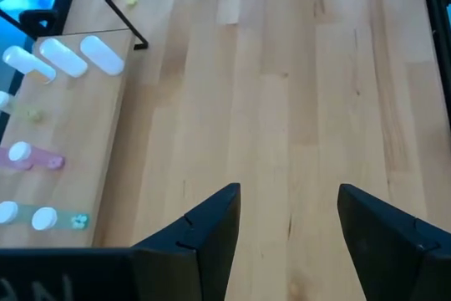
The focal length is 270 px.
[request] Would the pink bottle at (23, 153) remain out ahead of the end effector after it moves 400 mm forward?
[reply] No.
[request] Would the white cap at (46, 216) remain out ahead of the end effector after it moves 400 mm forward?
[reply] No.
[request] The white cap at (46, 216) — how much sideways and how much up or down to line up? (in millimeters) Just the number. Count right and up as positive.
[reply] -274, -127
[request] What's the sideways correction so the jaws line up with the pink bottle at (23, 153)? (in millimeters) Just the number. Use signs: + is right.
[reply] -329
